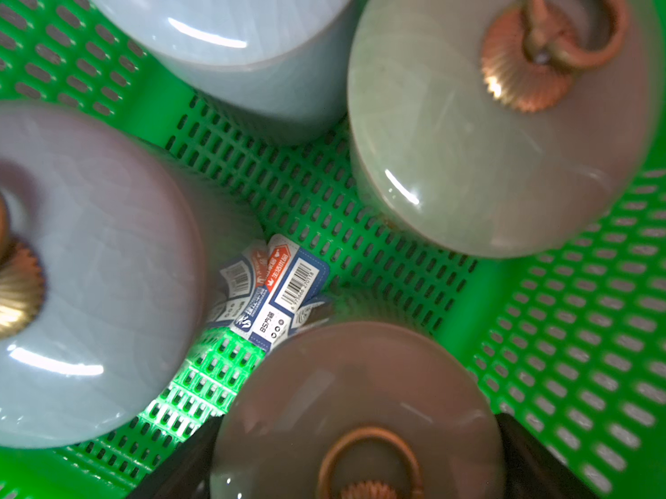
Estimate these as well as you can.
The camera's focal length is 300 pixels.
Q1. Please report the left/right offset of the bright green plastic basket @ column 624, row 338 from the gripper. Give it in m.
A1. right 0.091

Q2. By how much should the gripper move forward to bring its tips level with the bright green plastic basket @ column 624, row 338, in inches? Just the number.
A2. 0.8

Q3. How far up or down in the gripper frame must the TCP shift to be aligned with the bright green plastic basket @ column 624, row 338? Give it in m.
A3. up 0.021

